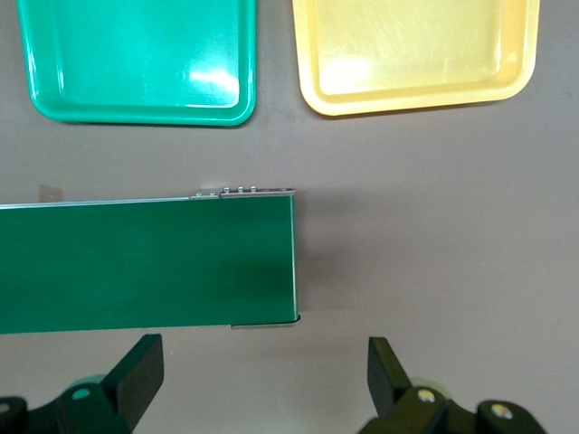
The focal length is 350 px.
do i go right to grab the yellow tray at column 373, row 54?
yes

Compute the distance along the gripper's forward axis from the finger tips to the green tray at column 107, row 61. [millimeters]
Approximately 269 mm.

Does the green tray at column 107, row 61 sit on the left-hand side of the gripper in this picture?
yes

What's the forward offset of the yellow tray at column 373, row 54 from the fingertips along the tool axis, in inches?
The yellow tray at column 373, row 54: 10.7 in.

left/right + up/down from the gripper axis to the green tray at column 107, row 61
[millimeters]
Aligning the claw with the green tray at column 107, row 61 in the tool frame takes 202 mm to the left and 214 mm up.

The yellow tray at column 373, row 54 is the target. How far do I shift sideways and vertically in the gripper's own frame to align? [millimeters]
Move the gripper 109 mm to the right and 222 mm up.

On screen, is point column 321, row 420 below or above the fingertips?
Point column 321, row 420 appears below the fingertips in the image.

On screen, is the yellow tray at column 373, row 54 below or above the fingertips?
In the picture, the yellow tray at column 373, row 54 is above the fingertips.

